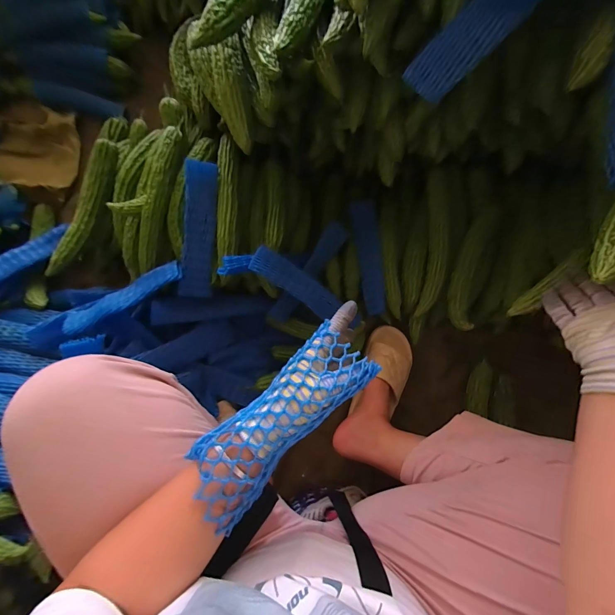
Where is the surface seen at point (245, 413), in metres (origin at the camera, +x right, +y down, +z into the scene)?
(-0.062, 0.106, 0.311)

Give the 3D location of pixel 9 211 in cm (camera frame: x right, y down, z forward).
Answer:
(-67.7, -21.9, 70.3)

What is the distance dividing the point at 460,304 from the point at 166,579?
581 mm

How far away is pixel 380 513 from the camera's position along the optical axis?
427 millimetres

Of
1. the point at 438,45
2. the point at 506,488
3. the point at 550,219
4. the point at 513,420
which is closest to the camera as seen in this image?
the point at 438,45

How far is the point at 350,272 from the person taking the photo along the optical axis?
2.213ft

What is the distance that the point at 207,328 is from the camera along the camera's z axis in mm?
622

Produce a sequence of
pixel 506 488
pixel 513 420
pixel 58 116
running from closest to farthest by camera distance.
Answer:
pixel 506 488 → pixel 513 420 → pixel 58 116

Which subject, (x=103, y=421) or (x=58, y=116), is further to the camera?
(x=58, y=116)

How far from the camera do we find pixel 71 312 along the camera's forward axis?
58.2 cm

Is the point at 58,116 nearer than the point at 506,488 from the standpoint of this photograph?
No

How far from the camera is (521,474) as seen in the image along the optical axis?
37.5cm

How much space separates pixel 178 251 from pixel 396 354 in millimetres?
470

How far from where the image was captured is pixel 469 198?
60.1 cm

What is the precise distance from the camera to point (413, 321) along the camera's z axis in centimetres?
65.4

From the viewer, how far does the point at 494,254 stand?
1.933 feet

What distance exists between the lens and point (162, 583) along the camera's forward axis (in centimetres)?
25.5

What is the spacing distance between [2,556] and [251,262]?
1.820 ft

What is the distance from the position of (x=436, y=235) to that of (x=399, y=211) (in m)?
0.096

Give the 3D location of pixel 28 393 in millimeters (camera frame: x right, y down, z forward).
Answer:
(-269, 83, 298)

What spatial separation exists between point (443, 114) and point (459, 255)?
0.246 metres

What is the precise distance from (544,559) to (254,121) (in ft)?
2.301

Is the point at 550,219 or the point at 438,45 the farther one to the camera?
the point at 550,219
